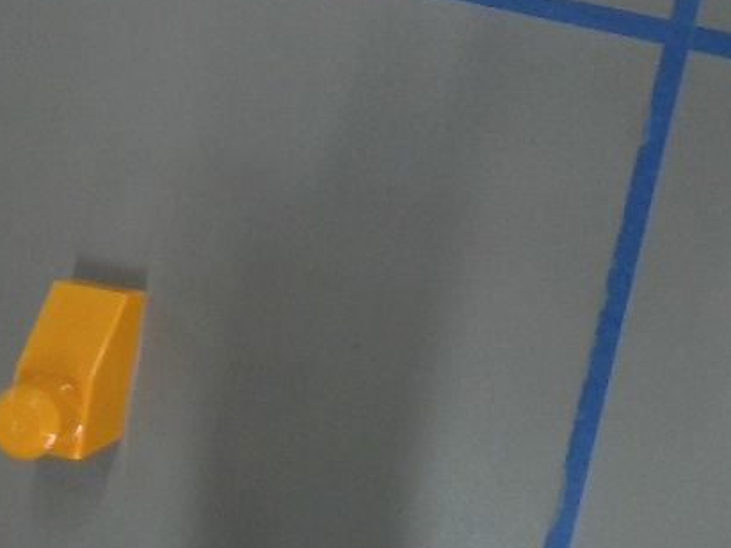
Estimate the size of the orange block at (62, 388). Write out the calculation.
True size ~ 6.7 cm
Edges: (51, 454), (82, 282)
Size in the image = sqrt((82 - 51)**2 + (454 - 282)**2) = 175 px
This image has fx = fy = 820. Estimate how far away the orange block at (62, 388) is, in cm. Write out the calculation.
Depth = focal length * true size / size in the image = 820 * 6.7 / 175 = 31.4 cm
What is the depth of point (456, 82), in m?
0.340
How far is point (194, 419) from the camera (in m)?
0.347
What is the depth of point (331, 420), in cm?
34.3
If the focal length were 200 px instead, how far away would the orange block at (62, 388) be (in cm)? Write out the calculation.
Depth = focal length * true size / size in the image = 200 * 6.7 / 175 = 7.7 cm
